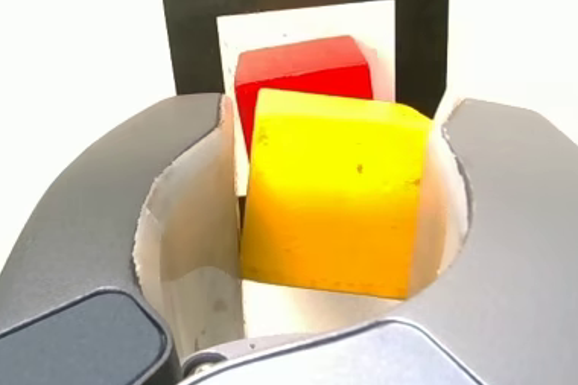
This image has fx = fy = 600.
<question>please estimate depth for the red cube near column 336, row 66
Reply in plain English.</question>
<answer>Relative to the camera, the red cube near column 336, row 66 sits at a depth of 17.9 centimetres.</answer>
